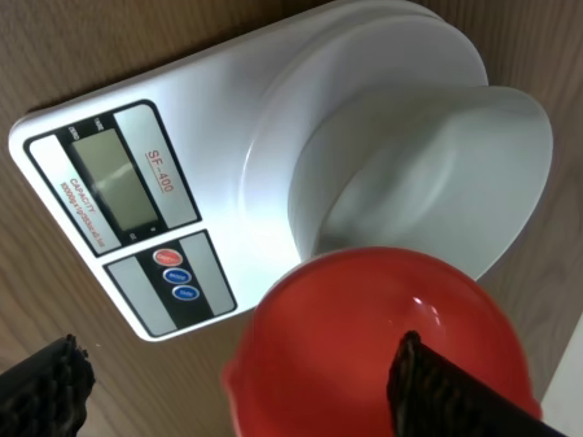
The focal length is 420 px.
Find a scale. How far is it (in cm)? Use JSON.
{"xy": [325, 138], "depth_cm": 17.4}
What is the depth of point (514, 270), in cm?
40.9
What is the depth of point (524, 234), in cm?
37.6
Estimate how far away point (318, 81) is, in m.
0.169
